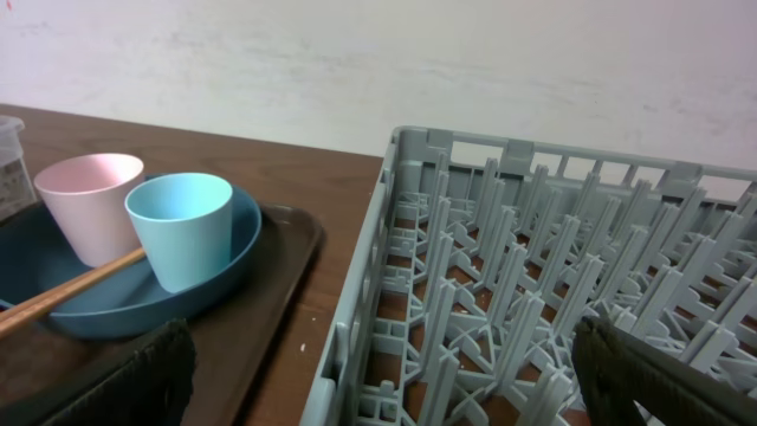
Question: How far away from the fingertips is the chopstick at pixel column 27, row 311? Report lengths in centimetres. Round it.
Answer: 24 cm.

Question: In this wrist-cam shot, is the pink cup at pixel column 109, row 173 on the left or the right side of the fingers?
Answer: Left.

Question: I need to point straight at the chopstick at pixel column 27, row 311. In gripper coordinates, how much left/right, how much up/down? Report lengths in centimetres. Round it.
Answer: Left by 21 cm, down by 8 cm.

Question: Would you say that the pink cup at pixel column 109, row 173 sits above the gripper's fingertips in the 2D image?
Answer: Yes.

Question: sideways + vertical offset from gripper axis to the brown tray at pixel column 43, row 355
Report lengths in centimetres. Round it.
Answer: Left by 23 cm, down by 13 cm.

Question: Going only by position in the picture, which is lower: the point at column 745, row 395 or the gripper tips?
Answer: The point at column 745, row 395.

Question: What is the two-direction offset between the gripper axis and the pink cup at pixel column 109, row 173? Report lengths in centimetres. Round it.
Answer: Left by 24 cm, down by 4 cm.

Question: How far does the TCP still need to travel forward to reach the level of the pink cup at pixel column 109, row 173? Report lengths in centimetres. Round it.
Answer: 25 cm.

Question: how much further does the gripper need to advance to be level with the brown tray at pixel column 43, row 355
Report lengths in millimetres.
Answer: 126 mm.

